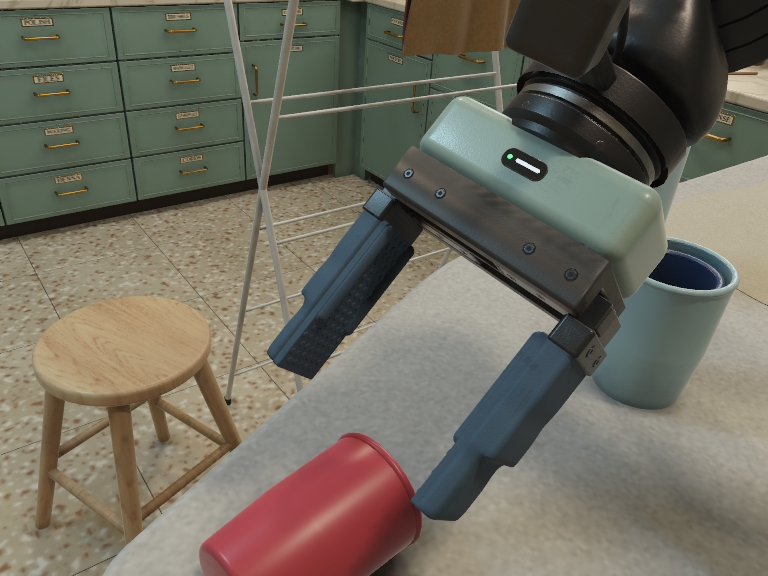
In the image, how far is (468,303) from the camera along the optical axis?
1.612 ft

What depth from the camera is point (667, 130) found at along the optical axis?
225 mm

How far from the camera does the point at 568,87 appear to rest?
0.231 meters

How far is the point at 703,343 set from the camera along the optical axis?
371 millimetres

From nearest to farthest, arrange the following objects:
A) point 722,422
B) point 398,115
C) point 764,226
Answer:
point 722,422 < point 764,226 < point 398,115

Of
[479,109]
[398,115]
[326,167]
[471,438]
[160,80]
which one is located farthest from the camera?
[326,167]

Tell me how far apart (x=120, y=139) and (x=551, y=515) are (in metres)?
2.334

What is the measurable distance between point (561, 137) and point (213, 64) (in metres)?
2.402

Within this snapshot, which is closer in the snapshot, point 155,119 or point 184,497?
point 184,497

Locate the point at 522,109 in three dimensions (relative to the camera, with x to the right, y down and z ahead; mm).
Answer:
(51, -66, 237)

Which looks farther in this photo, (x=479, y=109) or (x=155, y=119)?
(x=155, y=119)

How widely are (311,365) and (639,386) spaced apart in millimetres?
215

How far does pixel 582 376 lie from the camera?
0.770 feet

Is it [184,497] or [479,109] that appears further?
[184,497]

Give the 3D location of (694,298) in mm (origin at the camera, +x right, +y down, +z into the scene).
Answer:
(168, 6, 348)

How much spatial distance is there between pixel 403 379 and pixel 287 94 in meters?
2.412

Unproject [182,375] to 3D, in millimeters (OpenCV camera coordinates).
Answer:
(-332, 144, 1063)

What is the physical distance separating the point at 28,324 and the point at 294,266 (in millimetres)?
842

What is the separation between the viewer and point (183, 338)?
1140 mm

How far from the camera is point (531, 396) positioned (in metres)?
0.216

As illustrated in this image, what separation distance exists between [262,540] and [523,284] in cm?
13.8

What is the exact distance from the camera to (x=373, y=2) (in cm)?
251.8

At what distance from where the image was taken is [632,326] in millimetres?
372
